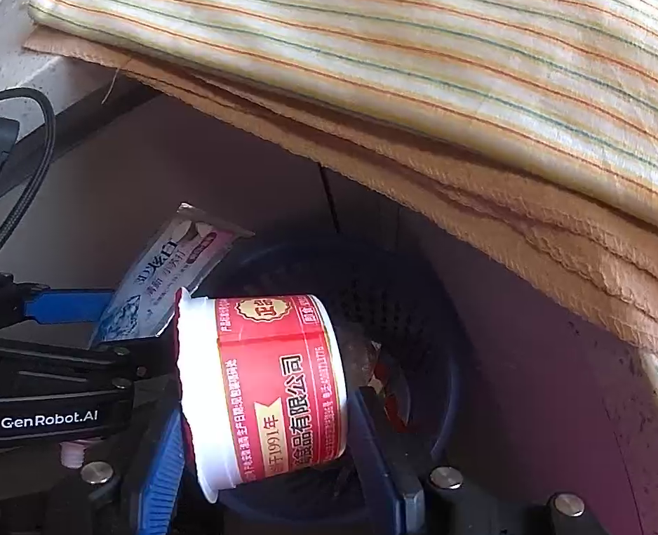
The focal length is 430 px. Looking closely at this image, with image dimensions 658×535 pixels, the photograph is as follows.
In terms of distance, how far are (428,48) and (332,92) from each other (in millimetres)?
34

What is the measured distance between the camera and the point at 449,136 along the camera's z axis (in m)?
0.114

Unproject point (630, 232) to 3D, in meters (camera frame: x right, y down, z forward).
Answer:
(0.078, -0.009, 0.091)

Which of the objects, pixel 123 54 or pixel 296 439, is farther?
pixel 123 54

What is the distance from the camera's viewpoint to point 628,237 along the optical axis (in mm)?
91

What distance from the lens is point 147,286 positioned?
0.735 feet

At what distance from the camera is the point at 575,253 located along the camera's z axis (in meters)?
0.101

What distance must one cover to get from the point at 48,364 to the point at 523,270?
0.484 ft

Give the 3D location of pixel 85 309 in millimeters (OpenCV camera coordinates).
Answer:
(-133, 23, 209)

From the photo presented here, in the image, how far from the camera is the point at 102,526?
0.058 meters

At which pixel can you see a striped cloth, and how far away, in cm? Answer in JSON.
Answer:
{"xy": [403, 3], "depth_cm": 12.5}

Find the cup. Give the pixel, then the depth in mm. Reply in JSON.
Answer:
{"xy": [270, 389], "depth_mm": 109}

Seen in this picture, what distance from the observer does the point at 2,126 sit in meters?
0.088

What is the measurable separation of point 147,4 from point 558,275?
193mm

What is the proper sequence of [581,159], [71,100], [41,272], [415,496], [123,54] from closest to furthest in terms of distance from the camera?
[415,496]
[581,159]
[123,54]
[71,100]
[41,272]

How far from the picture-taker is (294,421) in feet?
0.360

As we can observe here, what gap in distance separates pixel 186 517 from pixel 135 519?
2.770ft

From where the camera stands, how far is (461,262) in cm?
29.2

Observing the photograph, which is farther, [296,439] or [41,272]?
[41,272]
